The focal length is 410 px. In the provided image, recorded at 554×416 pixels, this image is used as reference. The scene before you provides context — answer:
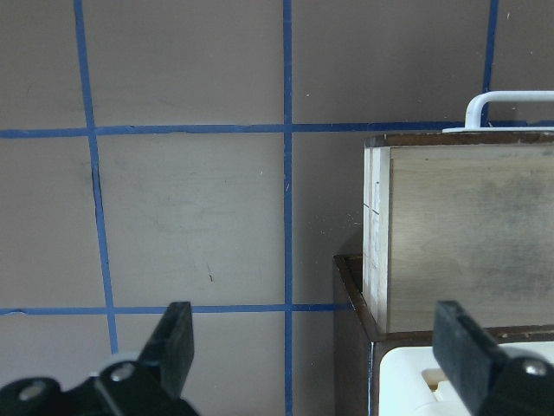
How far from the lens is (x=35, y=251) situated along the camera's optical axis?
51.8cm

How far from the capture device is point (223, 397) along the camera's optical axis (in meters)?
0.565

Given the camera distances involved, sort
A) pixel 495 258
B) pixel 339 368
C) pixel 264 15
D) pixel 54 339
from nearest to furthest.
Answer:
1. pixel 495 258
2. pixel 264 15
3. pixel 339 368
4. pixel 54 339

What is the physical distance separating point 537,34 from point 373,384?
1.443 ft

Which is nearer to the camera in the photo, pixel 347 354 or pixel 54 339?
pixel 347 354

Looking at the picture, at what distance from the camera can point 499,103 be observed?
0.490m

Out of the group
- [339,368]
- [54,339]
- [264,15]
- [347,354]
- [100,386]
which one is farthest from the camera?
[54,339]

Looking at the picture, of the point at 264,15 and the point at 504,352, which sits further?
the point at 264,15

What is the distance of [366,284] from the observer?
391 millimetres

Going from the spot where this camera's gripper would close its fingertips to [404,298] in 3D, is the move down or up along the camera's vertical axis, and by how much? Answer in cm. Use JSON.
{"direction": "down", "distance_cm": 5.2}

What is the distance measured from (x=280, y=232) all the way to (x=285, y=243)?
0.016m

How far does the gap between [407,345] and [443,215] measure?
13.5 cm

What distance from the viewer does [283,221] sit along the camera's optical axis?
1.689ft

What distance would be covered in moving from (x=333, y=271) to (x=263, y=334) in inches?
5.08

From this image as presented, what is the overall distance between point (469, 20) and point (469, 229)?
25.4cm

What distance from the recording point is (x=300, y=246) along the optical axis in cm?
52.2

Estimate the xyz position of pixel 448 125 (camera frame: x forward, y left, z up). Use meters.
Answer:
(0.494, -0.201, 0.100)

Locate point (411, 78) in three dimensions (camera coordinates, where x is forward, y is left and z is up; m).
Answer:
(0.482, -0.152, 0.153)

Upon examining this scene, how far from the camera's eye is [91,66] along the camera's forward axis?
1.550 ft

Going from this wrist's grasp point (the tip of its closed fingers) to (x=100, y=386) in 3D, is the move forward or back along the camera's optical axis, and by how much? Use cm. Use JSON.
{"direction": "back", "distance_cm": 6.6}

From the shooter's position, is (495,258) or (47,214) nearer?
(495,258)

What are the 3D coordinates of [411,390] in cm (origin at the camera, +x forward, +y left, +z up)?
(27.6, -8.7, -12.5)

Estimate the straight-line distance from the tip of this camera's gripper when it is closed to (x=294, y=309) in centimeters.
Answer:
39.3

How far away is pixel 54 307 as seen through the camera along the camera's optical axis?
0.534 meters

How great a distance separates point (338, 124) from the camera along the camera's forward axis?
19.32 inches

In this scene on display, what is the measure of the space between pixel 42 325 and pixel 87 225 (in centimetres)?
15.6

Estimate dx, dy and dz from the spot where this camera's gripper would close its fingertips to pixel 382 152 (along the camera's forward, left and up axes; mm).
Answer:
(171, -69, 83)
